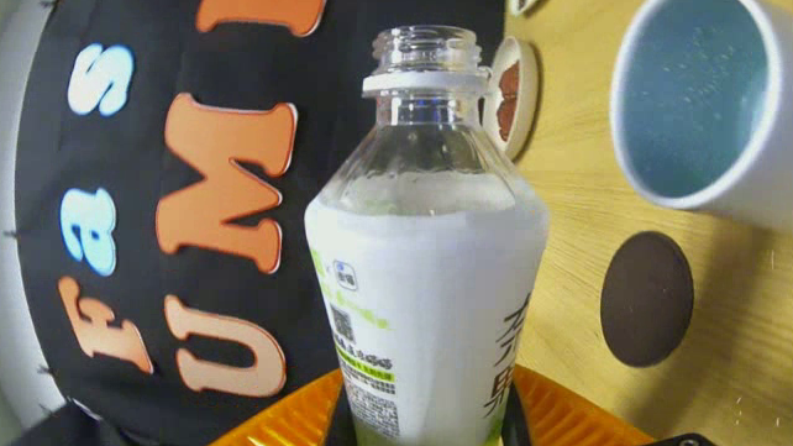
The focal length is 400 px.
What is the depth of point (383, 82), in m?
0.093
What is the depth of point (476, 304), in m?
0.084
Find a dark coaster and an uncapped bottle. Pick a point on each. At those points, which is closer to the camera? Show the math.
Dark coaster: at (646, 299), depth: about 20.6 cm
Uncapped bottle: at (426, 293), depth: about 8.0 cm
Depths: 8.0 < 20.6
Closer to the camera: uncapped bottle
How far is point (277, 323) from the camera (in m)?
0.697
